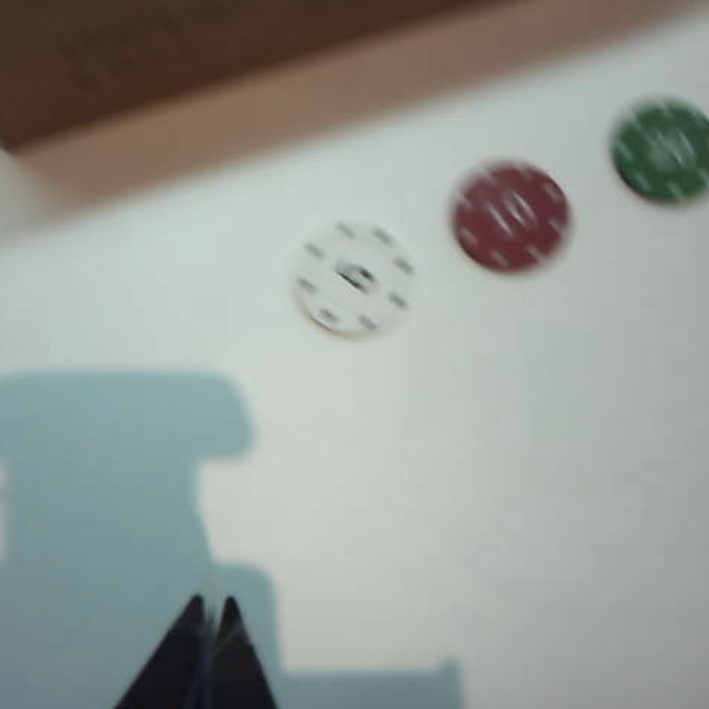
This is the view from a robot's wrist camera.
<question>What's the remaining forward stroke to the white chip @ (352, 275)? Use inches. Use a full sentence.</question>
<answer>Only counting the approach direction, the white chip @ (352, 275) is forward of the fingertip plane by 5.5 in.</answer>
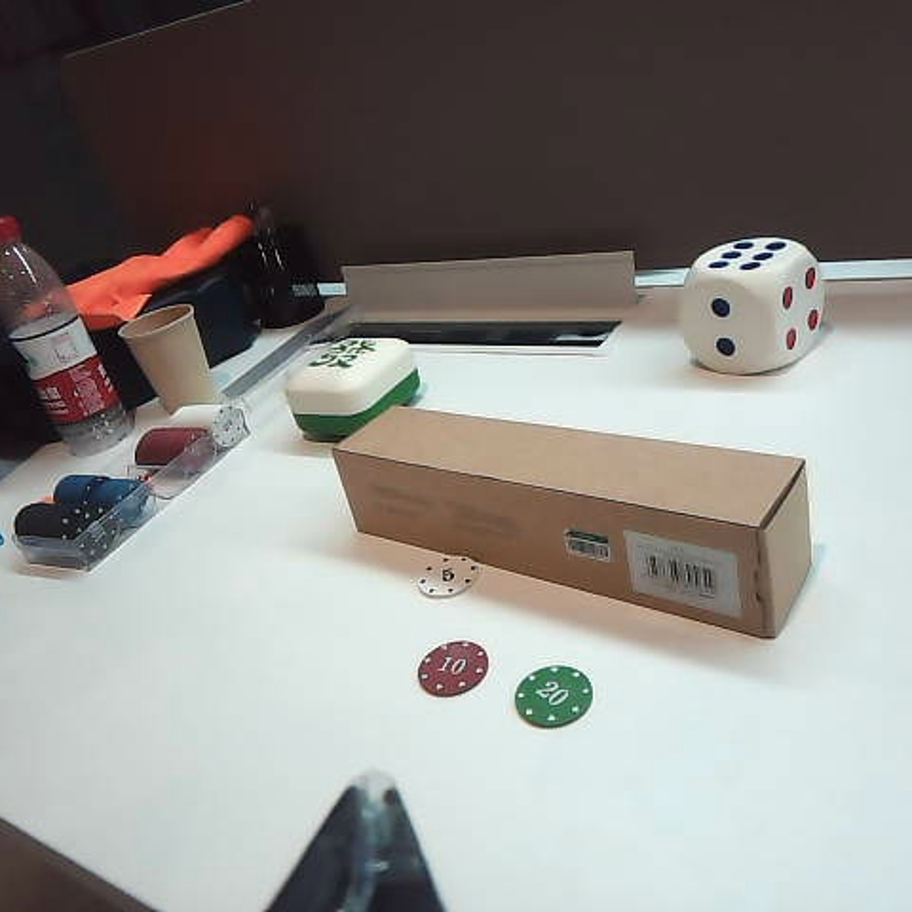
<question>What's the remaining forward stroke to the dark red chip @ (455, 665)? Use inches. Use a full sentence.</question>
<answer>Only counting the approach direction, the dark red chip @ (455, 665) is forward of the fingertip plane by 10.8 in.</answer>
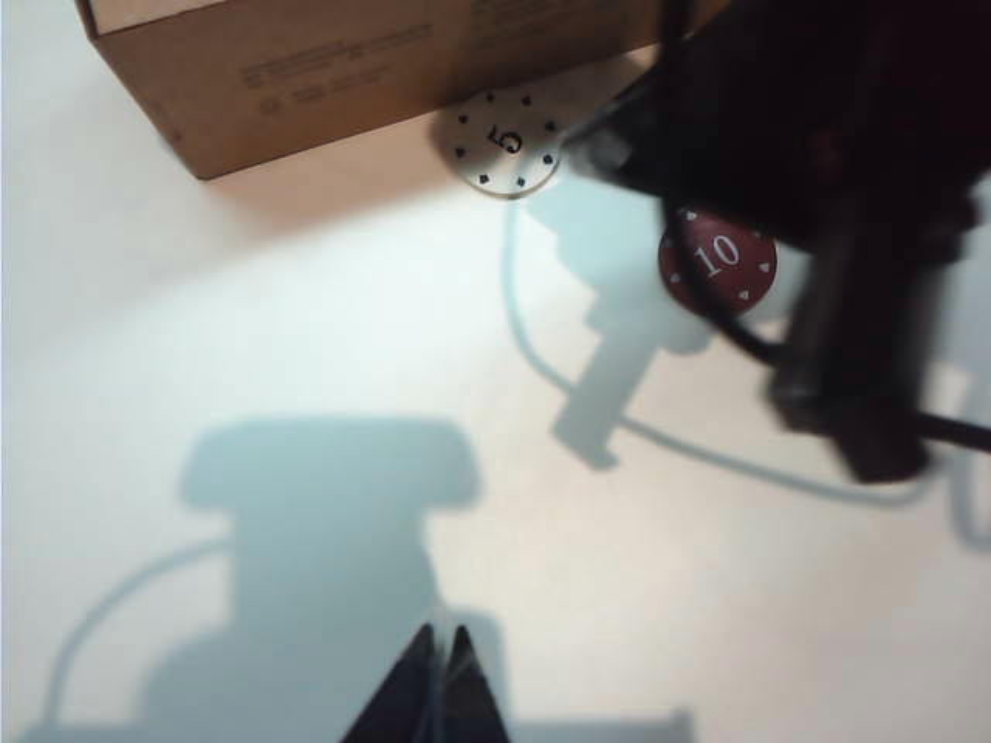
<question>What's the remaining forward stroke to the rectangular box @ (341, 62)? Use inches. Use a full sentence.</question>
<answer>Only counting the approach direction, the rectangular box @ (341, 62) is forward of the fingertip plane by 6.4 in.</answer>
